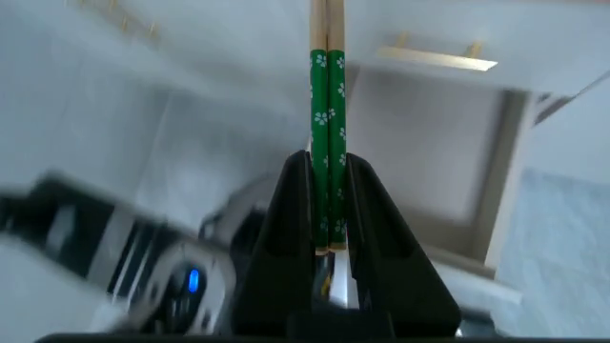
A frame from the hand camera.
Report the depth value at the spot at pixel (457, 195).
1. 140.5 cm
2. 43.1 cm
3. 94.7 cm
4. 63.9 cm
Answer: 4. 63.9 cm
Report the depth value at the spot at pixel (212, 173).
1. 416.8 cm
2. 67.0 cm
3. 226.6 cm
4. 123.2 cm
Answer: 4. 123.2 cm
Report the depth value at the spot at pixel (384, 138).
1. 69.7 cm
2. 46.1 cm
Answer: 1. 69.7 cm
Report the depth value at the spot at pixel (499, 122).
1. 136.4 cm
2. 92.4 cm
3. 62.6 cm
4. 42.4 cm
Answer: 3. 62.6 cm
Report the depth value at the spot at pixel (193, 154).
1. 126.7 cm
2. 183.4 cm
Answer: 1. 126.7 cm
Report the depth value at the spot at pixel (131, 128).
1. 516.4 cm
2. 121.7 cm
3. 1063.8 cm
4. 250.7 cm
Answer: 2. 121.7 cm
How far from the spot at pixel (384, 138) is the spot at pixel (212, 173)?
1. 77.0 cm
2. 111.5 cm
3. 36.8 cm
4. 53.2 cm
Answer: 1. 77.0 cm
